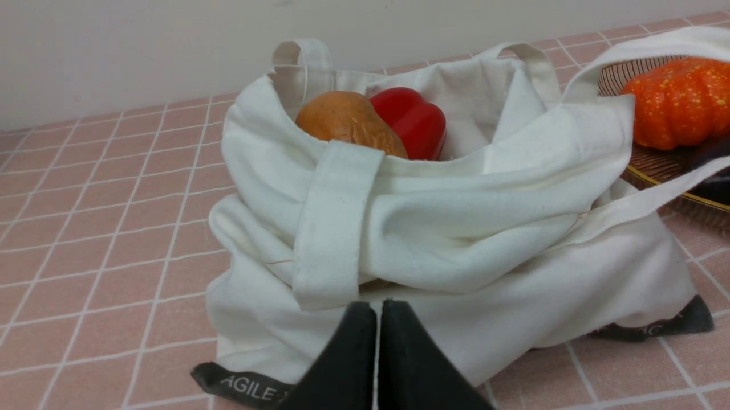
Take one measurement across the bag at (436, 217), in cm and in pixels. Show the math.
True span ~ 20.0 cm
Edges: (210, 225), (655, 211)
Span in the image = sqrt((655 - 210)**2 + (225 - 211)**2) = 445 px
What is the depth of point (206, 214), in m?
0.396
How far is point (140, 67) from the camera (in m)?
0.524
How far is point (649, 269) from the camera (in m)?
0.231
